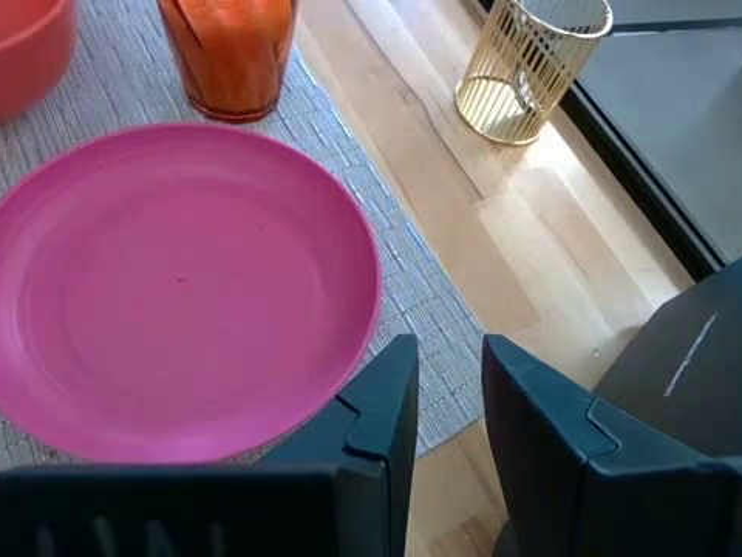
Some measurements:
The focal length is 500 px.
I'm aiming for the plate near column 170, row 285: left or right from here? Left
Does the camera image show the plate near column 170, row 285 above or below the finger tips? Above
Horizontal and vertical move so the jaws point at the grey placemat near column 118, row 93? Left by 205 mm and up by 55 mm
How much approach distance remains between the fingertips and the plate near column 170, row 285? 154 mm
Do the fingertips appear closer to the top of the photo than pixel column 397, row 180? No
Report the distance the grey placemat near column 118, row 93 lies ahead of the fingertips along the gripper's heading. 252 mm
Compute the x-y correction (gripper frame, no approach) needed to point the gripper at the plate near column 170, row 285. Left by 141 mm and down by 42 mm
